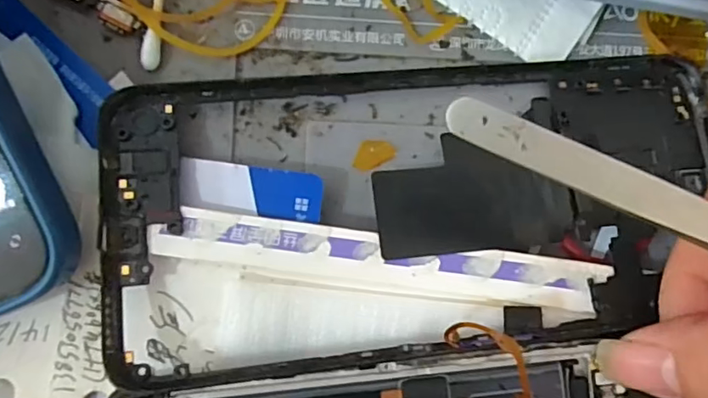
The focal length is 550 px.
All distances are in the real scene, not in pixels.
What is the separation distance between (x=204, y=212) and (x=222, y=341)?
0.033 meters

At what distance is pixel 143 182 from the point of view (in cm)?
14.3

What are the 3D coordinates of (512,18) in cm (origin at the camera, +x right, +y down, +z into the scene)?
(4.5, -5.2, 15.7)

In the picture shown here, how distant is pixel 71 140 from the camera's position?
143mm

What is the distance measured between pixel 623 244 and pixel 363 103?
0.271ft

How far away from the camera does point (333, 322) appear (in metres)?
0.140

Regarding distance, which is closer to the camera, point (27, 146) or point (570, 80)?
point (27, 146)

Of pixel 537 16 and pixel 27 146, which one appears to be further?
pixel 537 16

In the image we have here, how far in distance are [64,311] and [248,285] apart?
46 mm

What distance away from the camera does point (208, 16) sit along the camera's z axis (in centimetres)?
15.8

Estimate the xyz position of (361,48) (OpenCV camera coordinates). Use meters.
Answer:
(0.002, -0.043, 0.160)

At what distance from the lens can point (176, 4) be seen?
15.8 centimetres

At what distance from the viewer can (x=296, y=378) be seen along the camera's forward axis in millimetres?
132

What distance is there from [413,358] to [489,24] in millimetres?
95

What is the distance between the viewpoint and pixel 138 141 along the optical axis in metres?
0.146

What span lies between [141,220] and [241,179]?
27 mm

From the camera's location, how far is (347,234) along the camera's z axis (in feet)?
0.469

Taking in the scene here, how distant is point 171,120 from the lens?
0.481ft

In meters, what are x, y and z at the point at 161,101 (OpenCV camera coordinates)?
(-0.050, -0.026, 0.148)

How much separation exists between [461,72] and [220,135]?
70 millimetres

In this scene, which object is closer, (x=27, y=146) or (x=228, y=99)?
(x=27, y=146)
